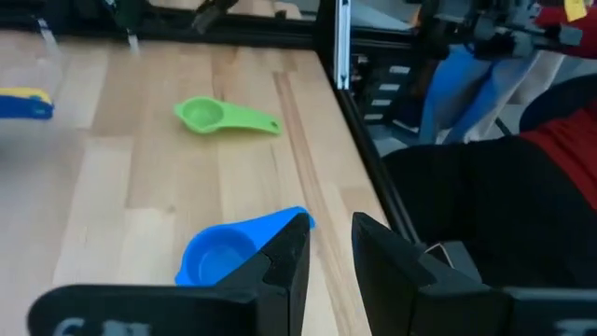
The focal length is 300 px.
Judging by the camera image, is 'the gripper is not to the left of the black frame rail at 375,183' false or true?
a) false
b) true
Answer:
a)
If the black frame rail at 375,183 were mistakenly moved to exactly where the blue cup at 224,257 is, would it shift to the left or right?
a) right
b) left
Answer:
b)
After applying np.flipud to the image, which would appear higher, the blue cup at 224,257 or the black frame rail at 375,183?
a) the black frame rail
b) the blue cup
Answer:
b)
